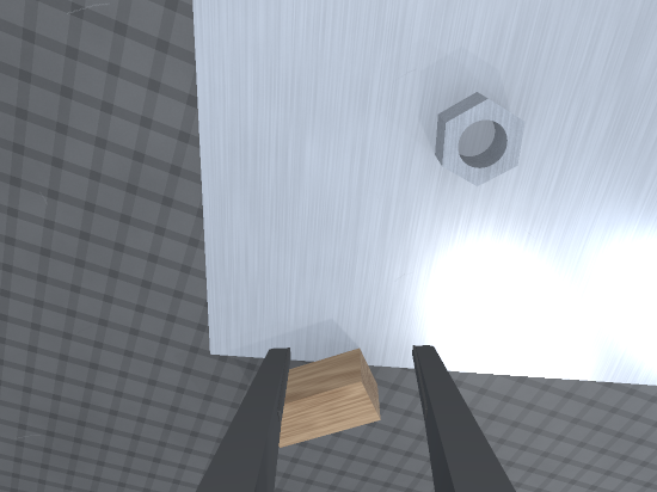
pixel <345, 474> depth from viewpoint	369 mm
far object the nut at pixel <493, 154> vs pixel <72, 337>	pixel <72, 337>
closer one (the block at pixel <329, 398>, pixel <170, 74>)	pixel <170, 74>
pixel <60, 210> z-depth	265 mm
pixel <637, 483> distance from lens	366 mm
